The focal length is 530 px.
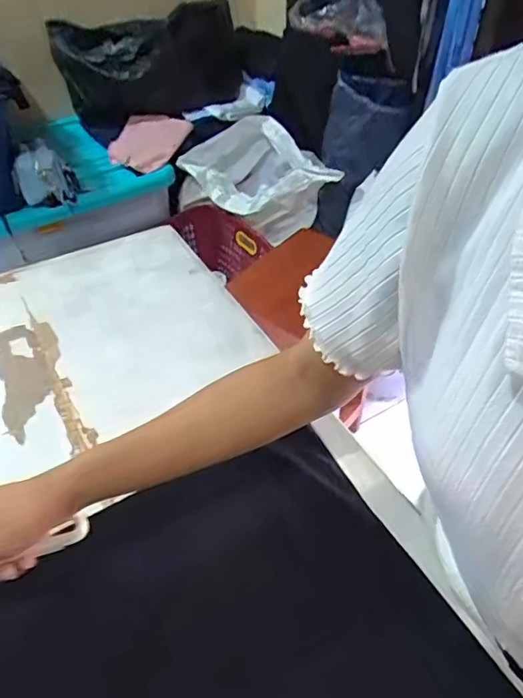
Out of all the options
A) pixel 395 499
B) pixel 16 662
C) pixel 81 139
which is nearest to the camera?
pixel 16 662

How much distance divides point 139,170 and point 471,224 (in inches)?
58.78

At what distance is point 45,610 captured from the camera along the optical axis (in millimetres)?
396

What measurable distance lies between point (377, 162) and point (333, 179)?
0.135 meters

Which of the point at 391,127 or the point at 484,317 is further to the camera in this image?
the point at 391,127

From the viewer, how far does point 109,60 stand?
5.465 ft

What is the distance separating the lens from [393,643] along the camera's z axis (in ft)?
1.153

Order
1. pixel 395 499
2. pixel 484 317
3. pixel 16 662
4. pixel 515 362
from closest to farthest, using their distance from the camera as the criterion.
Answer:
pixel 515 362 < pixel 484 317 < pixel 16 662 < pixel 395 499

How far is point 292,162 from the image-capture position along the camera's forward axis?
1.545m

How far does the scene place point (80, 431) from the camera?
0.500 metres

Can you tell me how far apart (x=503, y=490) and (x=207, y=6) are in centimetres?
197.4

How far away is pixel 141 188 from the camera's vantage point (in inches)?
60.55

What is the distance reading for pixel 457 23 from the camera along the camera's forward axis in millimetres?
1292

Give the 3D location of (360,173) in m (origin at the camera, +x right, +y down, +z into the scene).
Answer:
(0.290, -0.514, 1.563)

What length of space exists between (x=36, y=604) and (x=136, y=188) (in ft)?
4.323

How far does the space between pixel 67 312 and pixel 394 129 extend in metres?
1.241

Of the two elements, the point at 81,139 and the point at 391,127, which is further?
the point at 81,139

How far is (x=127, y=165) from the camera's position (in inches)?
62.46

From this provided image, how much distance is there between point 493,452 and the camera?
225mm

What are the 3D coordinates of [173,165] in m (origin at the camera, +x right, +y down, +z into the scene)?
(-0.266, -0.557, 1.621)

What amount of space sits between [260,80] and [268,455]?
5.496 ft

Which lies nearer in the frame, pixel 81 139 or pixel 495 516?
pixel 495 516

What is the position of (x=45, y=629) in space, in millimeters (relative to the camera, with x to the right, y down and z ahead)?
(-160, 207, 395)
